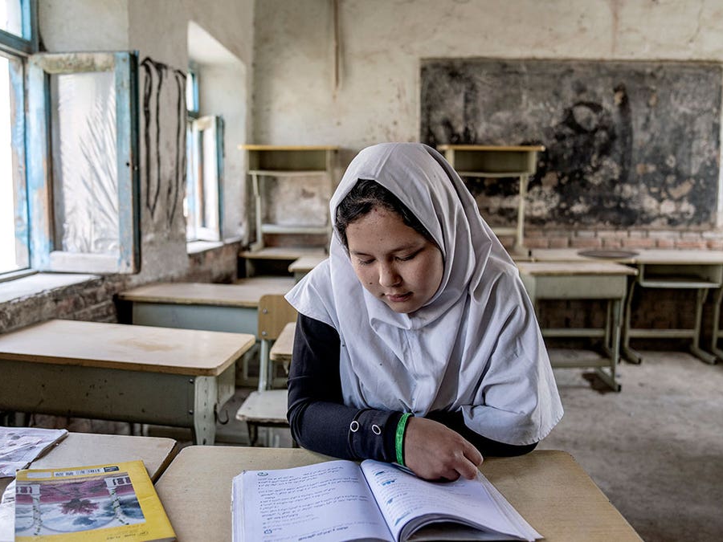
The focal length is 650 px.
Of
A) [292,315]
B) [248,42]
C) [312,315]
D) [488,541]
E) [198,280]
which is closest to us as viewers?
[488,541]

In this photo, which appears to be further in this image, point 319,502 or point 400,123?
point 400,123

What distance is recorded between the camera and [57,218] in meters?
3.14

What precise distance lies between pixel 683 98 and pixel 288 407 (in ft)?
16.9

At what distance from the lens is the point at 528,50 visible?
522 centimetres

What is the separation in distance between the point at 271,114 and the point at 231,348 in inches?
141

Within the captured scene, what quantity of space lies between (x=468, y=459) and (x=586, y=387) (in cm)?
351

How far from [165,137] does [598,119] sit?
350 centimetres

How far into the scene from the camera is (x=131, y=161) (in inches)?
123

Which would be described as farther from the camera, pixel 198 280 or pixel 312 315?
pixel 198 280

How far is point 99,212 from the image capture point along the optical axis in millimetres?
3160

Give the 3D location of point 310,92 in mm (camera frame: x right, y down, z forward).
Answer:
(-420, -1472, 5347)

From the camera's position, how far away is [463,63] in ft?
17.2

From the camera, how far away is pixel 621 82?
5.22 metres

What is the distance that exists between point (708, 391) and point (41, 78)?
166 inches

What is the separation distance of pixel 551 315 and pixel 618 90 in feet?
6.27

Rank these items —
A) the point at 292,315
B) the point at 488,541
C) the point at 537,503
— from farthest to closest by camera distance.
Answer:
the point at 292,315 → the point at 537,503 → the point at 488,541

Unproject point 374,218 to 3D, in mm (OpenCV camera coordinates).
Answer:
(23, -89, 1096)

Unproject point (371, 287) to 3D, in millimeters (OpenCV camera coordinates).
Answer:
(18, 30, 1136)

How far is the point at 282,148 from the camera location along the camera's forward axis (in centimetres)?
492

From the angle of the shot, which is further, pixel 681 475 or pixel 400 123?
pixel 400 123

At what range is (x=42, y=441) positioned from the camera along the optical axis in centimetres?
121

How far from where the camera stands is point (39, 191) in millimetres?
3070
